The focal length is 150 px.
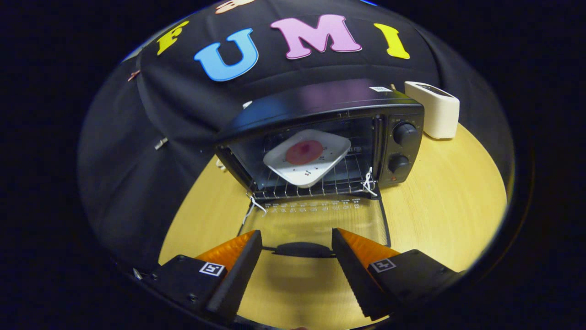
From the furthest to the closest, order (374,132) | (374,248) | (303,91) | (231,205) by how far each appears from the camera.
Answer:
1. (231,205)
2. (303,91)
3. (374,132)
4. (374,248)

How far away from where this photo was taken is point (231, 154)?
0.24m

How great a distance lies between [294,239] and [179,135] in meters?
0.79

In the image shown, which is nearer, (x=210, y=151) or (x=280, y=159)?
(x=280, y=159)

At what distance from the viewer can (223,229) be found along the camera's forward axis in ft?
0.98

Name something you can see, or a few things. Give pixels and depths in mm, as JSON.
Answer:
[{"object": "toaster oven", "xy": [320, 142], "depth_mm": 293}, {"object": "plate", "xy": [300, 175], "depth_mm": 249}]

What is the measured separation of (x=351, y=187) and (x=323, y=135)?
0.467 feet

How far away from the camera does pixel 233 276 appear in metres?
0.06

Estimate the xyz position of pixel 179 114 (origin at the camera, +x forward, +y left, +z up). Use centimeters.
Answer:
(55.1, 61.9, 34.2)

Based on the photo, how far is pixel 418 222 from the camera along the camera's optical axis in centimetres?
19.3

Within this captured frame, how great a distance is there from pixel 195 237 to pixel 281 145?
1.216 feet

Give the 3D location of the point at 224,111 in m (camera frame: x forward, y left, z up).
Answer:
(0.672, 0.386, 0.362)

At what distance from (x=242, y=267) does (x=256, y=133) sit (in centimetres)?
17.8

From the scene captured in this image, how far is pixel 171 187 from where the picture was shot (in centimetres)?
59.6

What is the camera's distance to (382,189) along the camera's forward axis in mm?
270

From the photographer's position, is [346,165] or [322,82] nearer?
[346,165]

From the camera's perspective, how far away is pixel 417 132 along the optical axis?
145 millimetres

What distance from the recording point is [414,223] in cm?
19.5
